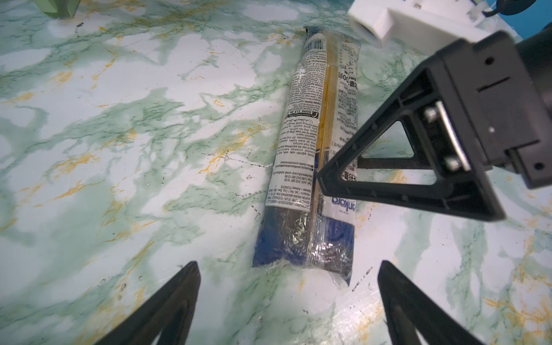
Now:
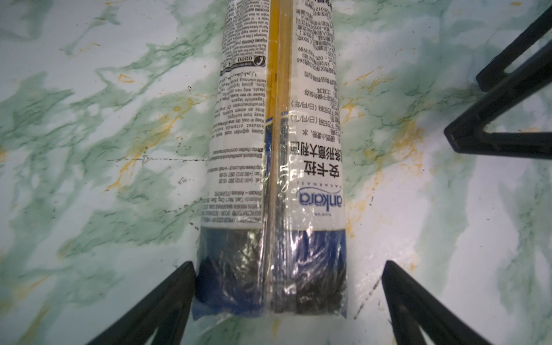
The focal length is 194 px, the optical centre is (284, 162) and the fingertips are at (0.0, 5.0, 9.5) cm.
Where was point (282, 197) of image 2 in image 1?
[322, 196]
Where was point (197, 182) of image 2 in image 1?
[258, 180]
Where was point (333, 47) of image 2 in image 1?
[357, 114]
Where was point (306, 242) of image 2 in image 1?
[334, 226]
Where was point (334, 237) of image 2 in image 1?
[349, 227]
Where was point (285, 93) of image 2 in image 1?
[329, 136]
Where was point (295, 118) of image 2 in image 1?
[333, 152]
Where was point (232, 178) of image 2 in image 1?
[293, 179]
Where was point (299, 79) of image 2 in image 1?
[337, 130]
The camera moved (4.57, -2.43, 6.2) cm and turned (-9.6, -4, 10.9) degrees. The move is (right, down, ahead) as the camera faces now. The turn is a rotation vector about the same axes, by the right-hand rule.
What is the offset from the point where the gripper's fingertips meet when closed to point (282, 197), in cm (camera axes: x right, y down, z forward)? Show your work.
In image 1: (322, 196)
Lens distortion: small
With the camera's turn undone = (322, 196) rotated by (9.6, 4, -10.9) degrees = (338, 155)
Shift in x = 338 - 282 = 56 px
Pixels from centre = 338 - 284 = 54 px
Depth = (focal length * move right - pixels from centre * move ahead) / shift = (194 * 4.57 - 54 * 6.2) / 56 = (886.58 - 334.8) / 56 = 551.78 / 56 = 9.9 cm
Right of the camera = (x - centre x) * depth / focal length = (282 - 284) * 9.9 / 194 = -0.1 cm
Down from the camera = (y - centre y) * depth / focal length = (197 - 162) * 9.9 / 194 = 1.8 cm
From the fingertips = (right, down, depth) - fingertips = (-0.1, 1.8, 9.9) - (0.0, 5.0, 9.5) = (-0.1, -3.2, 0.4) cm
Between the fingers? no
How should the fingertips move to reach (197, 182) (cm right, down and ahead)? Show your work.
In image 1: (258, 180)
Lens distortion: small
With the camera's turn undone = (258, 180) rotated by (9.6, 4, -10.9) degrees = (272, 151)
Shift in x = 272 - 197 = 75 px
Pixels from centre = 272 - 284 = -12 px
Depth = (focal length * move right - pixels from centre * move ahead) / shift = (194 * 4.57 - (-12) * 6.2) / 75 = (886.58 - (-74.4)) / 75 = 960.98 / 75 = 12.8 cm
Right of the camera = (x - centre x) * depth / focal length = (197 - 284) * 12.8 / 194 = -5.7 cm
Down from the camera = (y - centre y) * depth / focal length = (182 - 162) * 12.8 / 194 = 1.3 cm
From the fingertips = (right, down, depth) - fingertips = (-5.7, 1.3, 12.8) - (0.0, 5.0, 9.5) = (-5.7, -3.7, 3.3) cm
Between the fingers? no
